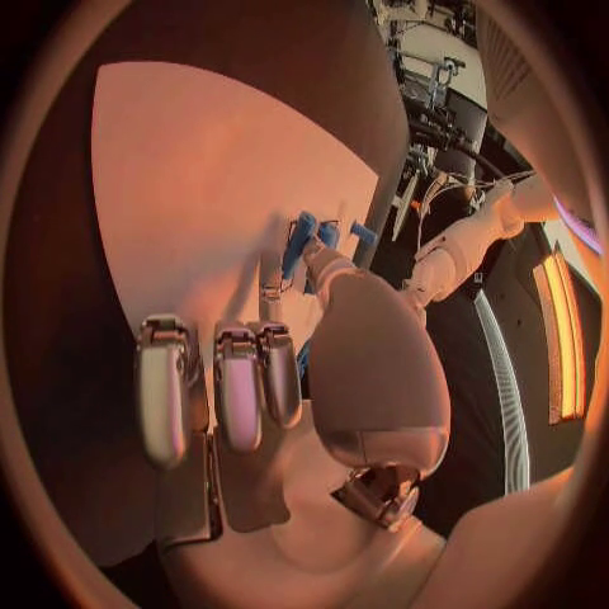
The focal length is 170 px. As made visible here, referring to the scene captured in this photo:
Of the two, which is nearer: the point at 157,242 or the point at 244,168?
the point at 157,242

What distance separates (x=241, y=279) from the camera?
12.6 centimetres

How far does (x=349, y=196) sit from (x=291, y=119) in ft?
0.48

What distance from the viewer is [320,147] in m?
0.13

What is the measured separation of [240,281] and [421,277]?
0.38 m

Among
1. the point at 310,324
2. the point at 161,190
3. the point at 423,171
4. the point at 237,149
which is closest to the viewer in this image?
the point at 161,190

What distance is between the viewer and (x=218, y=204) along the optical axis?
3.30 inches

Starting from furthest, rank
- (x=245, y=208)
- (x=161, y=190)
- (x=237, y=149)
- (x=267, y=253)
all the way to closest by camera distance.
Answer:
(x=267, y=253) → (x=245, y=208) → (x=237, y=149) → (x=161, y=190)

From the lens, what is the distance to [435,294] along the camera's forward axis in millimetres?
320

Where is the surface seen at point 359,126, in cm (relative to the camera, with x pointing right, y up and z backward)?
(7.3, 17.4, -16.0)

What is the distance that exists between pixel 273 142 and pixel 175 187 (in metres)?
0.07

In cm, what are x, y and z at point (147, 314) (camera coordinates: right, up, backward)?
(-8.3, -0.5, -7.2)

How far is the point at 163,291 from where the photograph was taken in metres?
0.08

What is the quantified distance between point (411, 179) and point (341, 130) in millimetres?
1541

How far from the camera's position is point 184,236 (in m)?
0.07

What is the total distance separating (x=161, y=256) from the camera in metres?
0.07

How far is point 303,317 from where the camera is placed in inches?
10.81

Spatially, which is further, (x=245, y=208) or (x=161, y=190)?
(x=245, y=208)

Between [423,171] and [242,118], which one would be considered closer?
[242,118]

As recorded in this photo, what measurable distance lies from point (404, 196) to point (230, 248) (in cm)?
166.9

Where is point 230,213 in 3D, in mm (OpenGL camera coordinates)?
(-42, 43, -93)

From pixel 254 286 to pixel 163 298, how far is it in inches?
2.96

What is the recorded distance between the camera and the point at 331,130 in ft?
0.42
